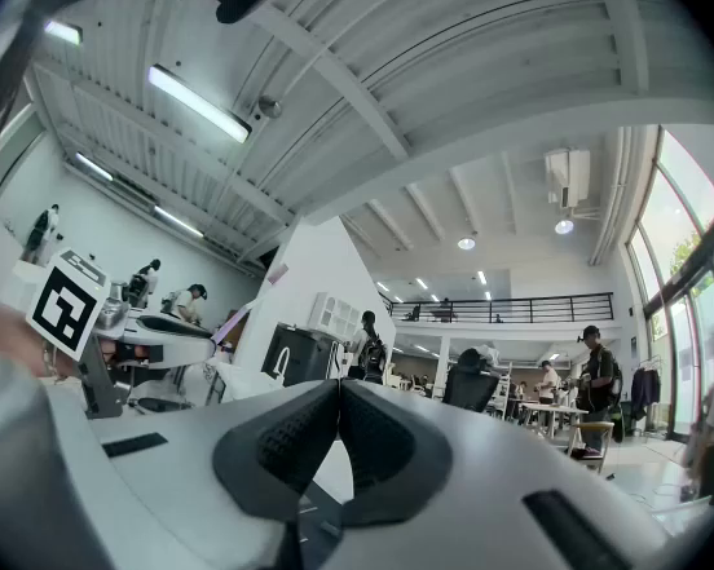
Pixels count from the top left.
Of point [477, 237] and point [489, 336], which sits deeper in the scene? -> point [477, 237]
distance from camera to point [481, 176]? Measure in cm. No need to be exact. Write numbers in words. -> four hundred forty-six centimetres
How much distance lies between point [489, 336] and point [481, 176], point to point? Measure in cm. No need to be exact. Write numbers in words. -> four hundred fifty-four centimetres
